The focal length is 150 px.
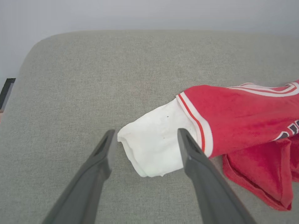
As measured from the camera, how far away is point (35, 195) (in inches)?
7.89

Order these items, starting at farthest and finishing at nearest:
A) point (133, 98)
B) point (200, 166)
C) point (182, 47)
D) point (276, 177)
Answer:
point (182, 47), point (133, 98), point (276, 177), point (200, 166)

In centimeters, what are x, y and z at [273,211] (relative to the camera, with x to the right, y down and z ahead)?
(16.8, 13.6, 20.2)

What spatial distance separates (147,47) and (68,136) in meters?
0.235

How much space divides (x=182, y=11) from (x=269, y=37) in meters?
0.253

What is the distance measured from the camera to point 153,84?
0.286 meters

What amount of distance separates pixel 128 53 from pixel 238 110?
236mm

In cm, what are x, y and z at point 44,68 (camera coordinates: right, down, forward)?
(-20.6, -8.5, 29.2)

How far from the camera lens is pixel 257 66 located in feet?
1.027

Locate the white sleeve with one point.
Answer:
[153, 149]

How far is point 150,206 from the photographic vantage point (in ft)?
0.663

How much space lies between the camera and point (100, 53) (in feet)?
1.032

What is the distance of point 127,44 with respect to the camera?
0.331 metres

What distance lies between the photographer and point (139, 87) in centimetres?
28.1

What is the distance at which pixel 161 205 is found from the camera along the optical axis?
7.98 inches

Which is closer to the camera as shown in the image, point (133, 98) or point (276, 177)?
point (276, 177)

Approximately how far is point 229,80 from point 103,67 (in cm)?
24.6
